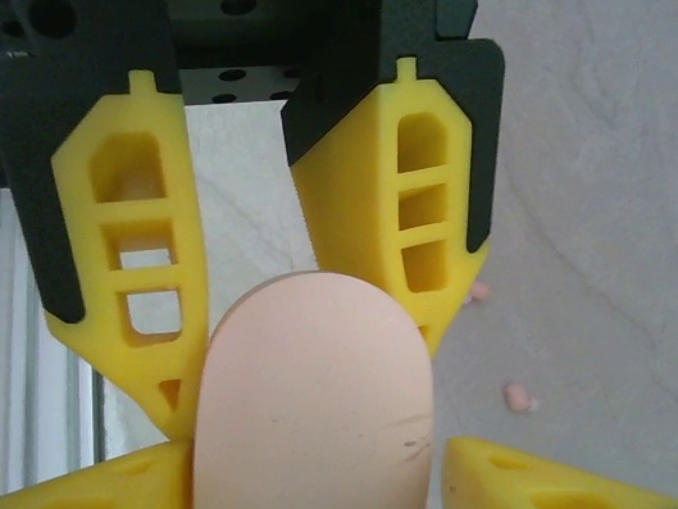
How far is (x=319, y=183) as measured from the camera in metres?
0.12

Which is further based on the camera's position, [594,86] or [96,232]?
[594,86]

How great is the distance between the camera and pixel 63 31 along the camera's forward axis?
72 millimetres

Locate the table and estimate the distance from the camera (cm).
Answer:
[600,159], 47.1 cm

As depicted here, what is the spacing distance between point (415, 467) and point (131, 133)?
7.0 cm

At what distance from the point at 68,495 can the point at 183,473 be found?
0.02 metres

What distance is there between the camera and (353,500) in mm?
80

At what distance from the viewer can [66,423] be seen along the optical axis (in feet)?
1.13

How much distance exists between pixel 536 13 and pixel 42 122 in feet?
1.82

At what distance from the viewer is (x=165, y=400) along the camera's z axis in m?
0.09

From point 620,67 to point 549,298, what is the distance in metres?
0.26

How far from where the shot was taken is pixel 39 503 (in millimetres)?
65

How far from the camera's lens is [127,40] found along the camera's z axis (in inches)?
2.84

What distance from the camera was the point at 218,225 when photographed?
409 millimetres

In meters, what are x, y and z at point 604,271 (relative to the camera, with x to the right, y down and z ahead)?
(0.224, 0.014, 0.435)

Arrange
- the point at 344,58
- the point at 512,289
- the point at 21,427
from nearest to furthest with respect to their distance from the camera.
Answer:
the point at 344,58 < the point at 21,427 < the point at 512,289

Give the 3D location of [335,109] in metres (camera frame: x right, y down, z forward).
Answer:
(-0.001, -0.030, 0.105)

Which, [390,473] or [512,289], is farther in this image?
[512,289]
